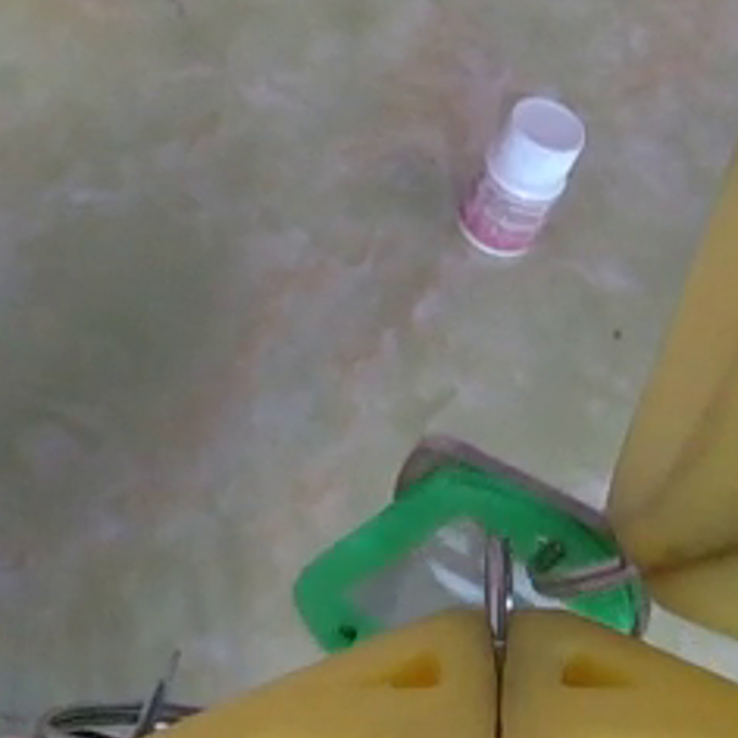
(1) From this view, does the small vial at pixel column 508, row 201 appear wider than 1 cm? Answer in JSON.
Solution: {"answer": true}
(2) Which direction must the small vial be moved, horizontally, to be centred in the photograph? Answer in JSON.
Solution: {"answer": "left"}
